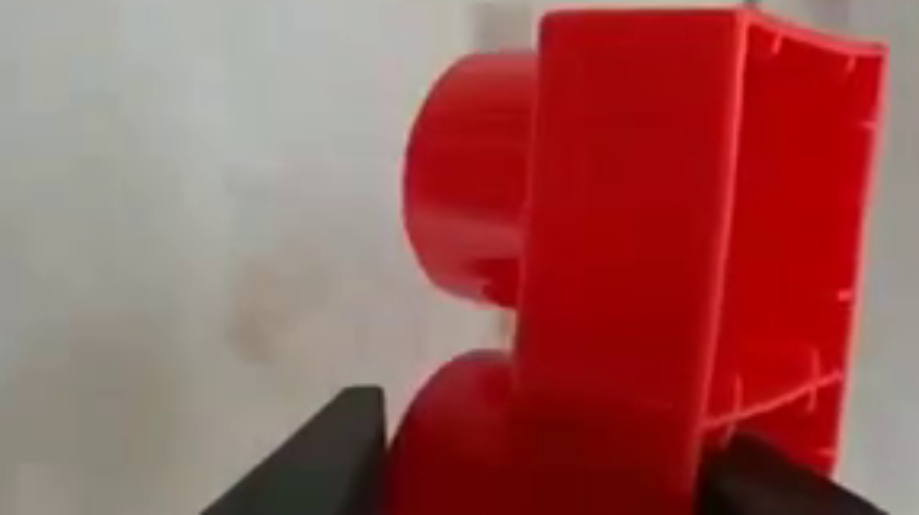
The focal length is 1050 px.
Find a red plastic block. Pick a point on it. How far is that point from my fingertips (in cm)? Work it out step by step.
Where the fingertips would meet: at (528, 444), depth ≈ 10.9 cm
Red plastic block: at (638, 158), depth ≈ 8.2 cm
Forward = object depth - fingertip depth = 8.2 - 10.9 = -2.7 cm
Right of the fingertips ≈ 0.6 cm
Down from the fingertips ≈ -2.7 cm
Distance = sqrt(forward^2 + right^2 + down^2) = sqrt((-2.7)^2 + 0.6^2 + (-2.7)^2) = 3.9 cm
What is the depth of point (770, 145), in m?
0.099
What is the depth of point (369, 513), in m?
0.087
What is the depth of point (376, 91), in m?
0.149
